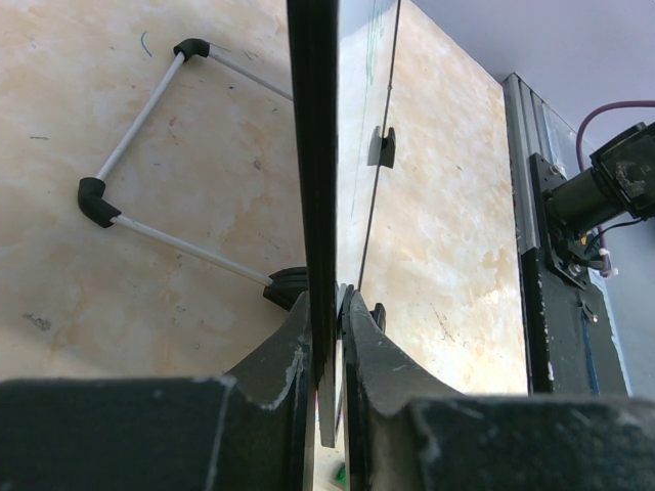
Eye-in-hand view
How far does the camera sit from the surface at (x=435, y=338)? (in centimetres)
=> It's 30.7 cm away.
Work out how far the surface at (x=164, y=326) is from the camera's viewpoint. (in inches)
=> 8.0 in or so.
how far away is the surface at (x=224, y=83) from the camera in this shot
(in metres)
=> The camera is 0.304 m from the surface at (x=224, y=83).
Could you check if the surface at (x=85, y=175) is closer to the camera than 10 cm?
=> no
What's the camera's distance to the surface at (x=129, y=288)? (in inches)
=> Maybe 7.9 in.
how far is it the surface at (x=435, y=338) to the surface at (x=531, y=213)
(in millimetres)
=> About 257 mm apart.
